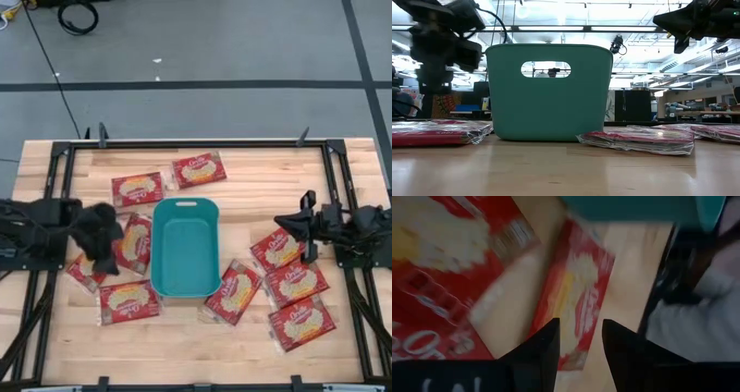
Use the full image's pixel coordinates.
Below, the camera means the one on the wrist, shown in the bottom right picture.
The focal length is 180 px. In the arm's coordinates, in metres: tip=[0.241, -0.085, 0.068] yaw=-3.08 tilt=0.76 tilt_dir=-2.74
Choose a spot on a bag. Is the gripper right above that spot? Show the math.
Bag: pixel (577, 299)
Where the gripper would land: (521, 308)
Error right in the image ≈ 0.070 m
Error up in the image ≈ 0.002 m
Image right, in the arm's axes = (cos(yaw), sin(yaw)) = (cos(-3.08), sin(-3.08)) = (-0.998, -0.062)
Image up, in the arm's axes = (-sin(yaw), cos(yaw)) = (0.062, -0.998)
Move = error right × image right + error up × image up = 0.070 × (-0.998, -0.062) + 0.002 × (0.062, -0.998) = (-0.070, -0.006) m
New position = tip + move = (0.241, -0.085) + (-0.070, -0.006) = (0.171, -0.091) m
Distance to move = √((-0.070)² + (-0.006)²) = 0.070 m
Lined up (within 0.02 m)? 0.070 ≥ 0.02, so no
